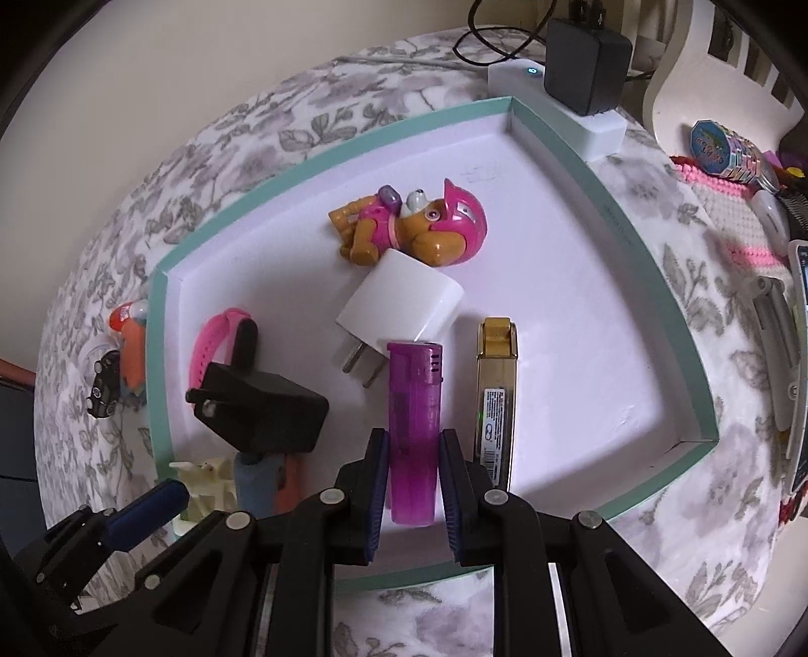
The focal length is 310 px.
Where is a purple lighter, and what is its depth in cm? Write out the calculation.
Pixel: (416, 363)
Endpoints: (389, 434), (439, 434)
Size in pixels = 439 − 389 = 50 px
True size ≈ 1.9 cm
Depth = focal length × true size / size in pixels = 310 × 1.9 / 50 = 11.8 cm
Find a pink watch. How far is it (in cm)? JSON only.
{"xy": [220, 327], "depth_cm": 16.3}
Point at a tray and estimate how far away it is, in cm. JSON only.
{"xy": [615, 414], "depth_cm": 12.2}
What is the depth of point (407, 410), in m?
0.111
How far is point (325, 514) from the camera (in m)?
0.071
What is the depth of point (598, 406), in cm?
12.5
